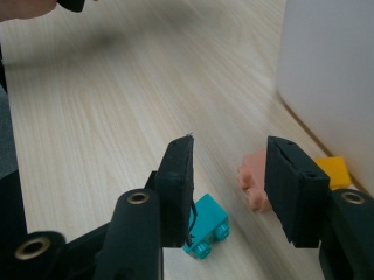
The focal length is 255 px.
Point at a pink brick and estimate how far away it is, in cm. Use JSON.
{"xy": [253, 177], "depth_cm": 15.7}
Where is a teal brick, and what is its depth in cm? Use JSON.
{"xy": [211, 221], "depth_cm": 14.8}
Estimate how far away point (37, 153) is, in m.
0.219
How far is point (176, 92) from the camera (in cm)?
24.0
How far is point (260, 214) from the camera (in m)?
0.176
